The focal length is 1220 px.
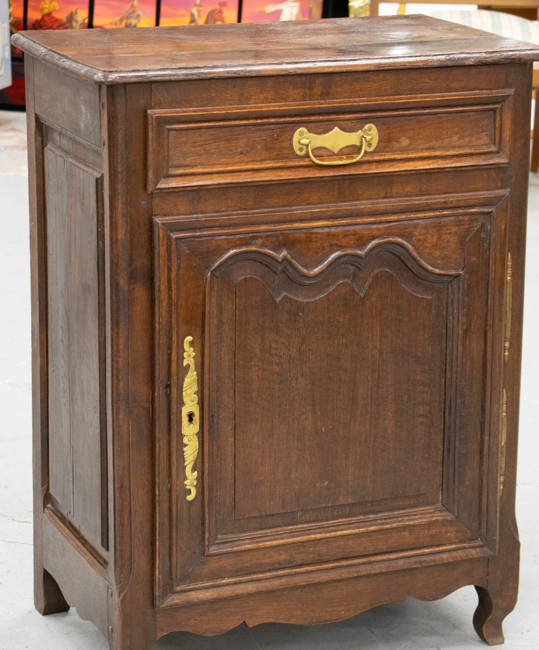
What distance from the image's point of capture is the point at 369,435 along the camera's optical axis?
2.05 metres

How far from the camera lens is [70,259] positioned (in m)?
2.00

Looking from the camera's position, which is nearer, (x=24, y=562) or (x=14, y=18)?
(x=24, y=562)

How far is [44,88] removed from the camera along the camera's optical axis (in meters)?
2.01

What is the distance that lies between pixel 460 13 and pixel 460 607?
2.96 meters

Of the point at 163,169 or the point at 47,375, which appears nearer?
the point at 163,169

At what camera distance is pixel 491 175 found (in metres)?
2.01

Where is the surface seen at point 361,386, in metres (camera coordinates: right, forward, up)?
(0.15, 2.03, -0.10)

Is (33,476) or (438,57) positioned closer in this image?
(438,57)

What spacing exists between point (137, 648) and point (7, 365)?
61.6 inches

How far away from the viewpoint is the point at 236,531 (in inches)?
78.9

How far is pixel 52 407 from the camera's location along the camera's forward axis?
2.17 meters

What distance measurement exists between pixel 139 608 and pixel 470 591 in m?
0.77

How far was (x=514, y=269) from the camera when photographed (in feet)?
6.77

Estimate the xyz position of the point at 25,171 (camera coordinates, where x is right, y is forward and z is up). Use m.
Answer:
(-1.03, 5.16, 0.65)

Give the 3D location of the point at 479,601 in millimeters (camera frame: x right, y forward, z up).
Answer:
(384, 2227, -505)

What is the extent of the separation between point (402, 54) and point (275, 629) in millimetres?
1073

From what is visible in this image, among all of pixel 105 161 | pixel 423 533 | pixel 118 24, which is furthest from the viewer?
pixel 118 24

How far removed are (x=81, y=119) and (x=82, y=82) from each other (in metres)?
0.06

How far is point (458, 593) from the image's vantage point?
2.41 metres

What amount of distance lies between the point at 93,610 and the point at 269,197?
0.77 m

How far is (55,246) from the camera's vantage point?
206 cm

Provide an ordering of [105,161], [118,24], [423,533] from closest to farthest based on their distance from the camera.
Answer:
[105,161] → [423,533] → [118,24]
